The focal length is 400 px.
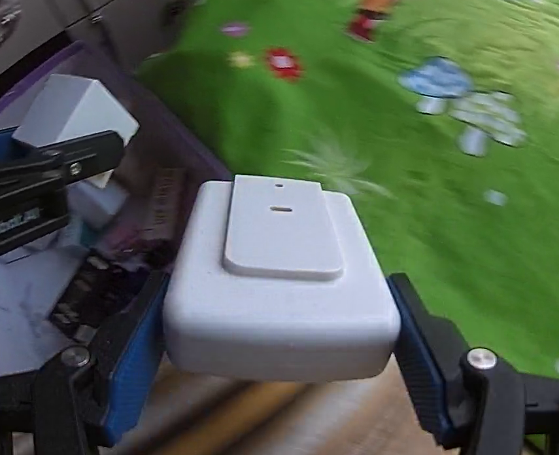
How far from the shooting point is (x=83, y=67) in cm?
39.4

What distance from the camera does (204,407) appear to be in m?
0.145

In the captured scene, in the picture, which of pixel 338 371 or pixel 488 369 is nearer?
pixel 488 369

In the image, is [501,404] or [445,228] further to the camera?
[445,228]

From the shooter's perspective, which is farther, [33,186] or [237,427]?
[237,427]

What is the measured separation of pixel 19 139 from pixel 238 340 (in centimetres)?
15.1

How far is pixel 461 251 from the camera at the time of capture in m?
0.213

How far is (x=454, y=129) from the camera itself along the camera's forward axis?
0.247 meters

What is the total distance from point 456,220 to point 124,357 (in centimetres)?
19.8

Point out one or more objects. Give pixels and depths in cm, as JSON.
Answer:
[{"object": "green patterned bed cover", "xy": [503, 224], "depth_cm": 21.4}]

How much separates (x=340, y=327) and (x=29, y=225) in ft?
0.327

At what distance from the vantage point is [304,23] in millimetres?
298

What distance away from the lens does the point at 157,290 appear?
105 millimetres

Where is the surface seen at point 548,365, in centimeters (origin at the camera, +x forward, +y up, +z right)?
(17.4, -8.0, 14.4)

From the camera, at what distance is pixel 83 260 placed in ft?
1.104

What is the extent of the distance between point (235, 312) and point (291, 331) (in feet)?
0.046

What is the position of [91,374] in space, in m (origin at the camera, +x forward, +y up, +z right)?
(0.076, -0.033, -0.040)

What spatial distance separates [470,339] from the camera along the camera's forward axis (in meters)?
0.189
